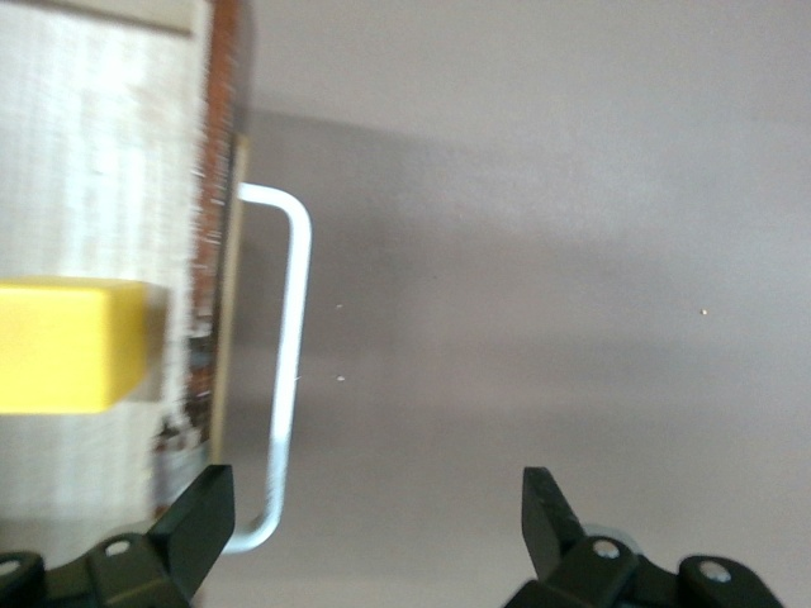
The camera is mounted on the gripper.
Camera view: the small bright yellow cube at (71, 332) left or right of the gripper? Reply in plain English.
In the photo, the small bright yellow cube at (71, 332) is found to the left of the gripper.
does the handle at (251, 535) fall within 20 cm of gripper tips
yes
Along the gripper's axis, how far is the small bright yellow cube at (71, 332) ahead of the jaws? Reply in plain English.
The remaining forward travel before the fingers are even with the small bright yellow cube at (71, 332) is 2.2 cm.
